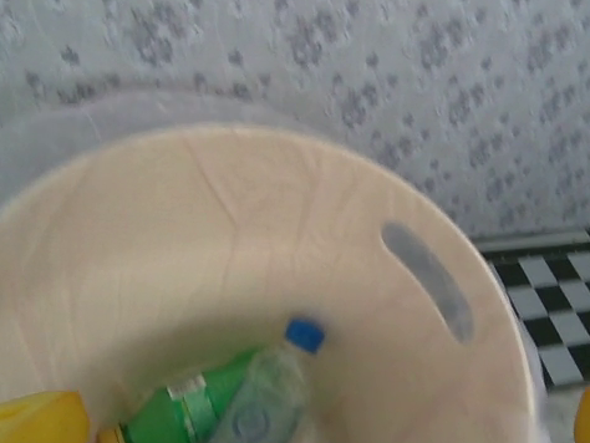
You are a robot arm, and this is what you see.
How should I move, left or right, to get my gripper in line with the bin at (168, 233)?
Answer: Left.
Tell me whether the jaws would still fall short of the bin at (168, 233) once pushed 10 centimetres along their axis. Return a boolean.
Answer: True
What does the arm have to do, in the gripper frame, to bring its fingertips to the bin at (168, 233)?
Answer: 10.8 centimetres left, 7.0 centimetres down, 22.7 centimetres forward.
